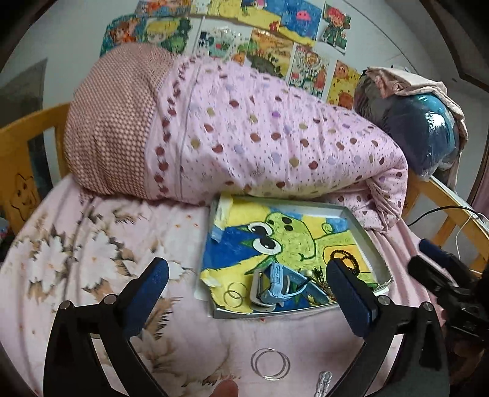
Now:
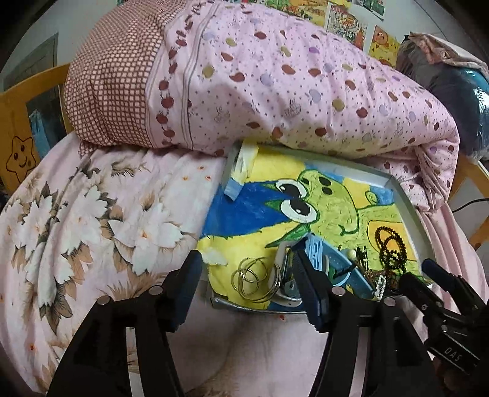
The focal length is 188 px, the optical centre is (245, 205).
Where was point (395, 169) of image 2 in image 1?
[349, 200]
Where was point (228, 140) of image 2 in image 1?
[209, 194]
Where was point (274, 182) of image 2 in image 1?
[246, 225]
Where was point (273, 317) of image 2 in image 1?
[256, 319]
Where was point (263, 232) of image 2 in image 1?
[241, 264]
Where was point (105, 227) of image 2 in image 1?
[121, 266]
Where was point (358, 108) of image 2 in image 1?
[310, 162]
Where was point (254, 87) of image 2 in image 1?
[230, 156]
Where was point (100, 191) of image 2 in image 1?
[108, 236]
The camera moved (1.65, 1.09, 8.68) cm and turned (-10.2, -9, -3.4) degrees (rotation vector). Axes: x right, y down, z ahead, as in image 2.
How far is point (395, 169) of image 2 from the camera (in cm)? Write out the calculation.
Match in image 1: (349, 200)
Lens distortion: too large to triangulate
Depth by eye ~ 32.6 cm
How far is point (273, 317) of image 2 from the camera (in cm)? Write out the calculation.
Match in image 1: (256, 319)
Lens distortion: too large to triangulate
Depth by eye ~ 15.4 cm
